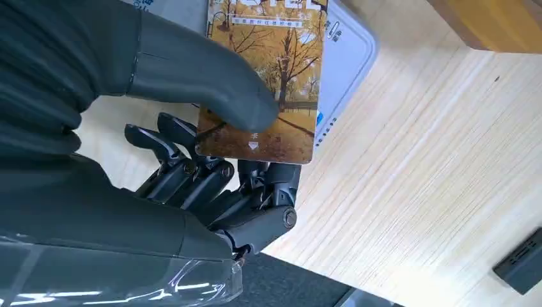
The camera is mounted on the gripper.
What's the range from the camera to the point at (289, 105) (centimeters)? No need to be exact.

Approx. 12 centimeters

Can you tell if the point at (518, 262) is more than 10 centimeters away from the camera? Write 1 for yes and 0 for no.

1

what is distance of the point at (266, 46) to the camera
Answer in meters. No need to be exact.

Approx. 0.12 meters

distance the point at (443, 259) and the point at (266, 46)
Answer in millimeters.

Approx. 278 millimeters

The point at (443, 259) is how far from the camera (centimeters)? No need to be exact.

Approx. 27 centimeters

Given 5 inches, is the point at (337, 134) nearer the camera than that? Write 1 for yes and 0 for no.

0

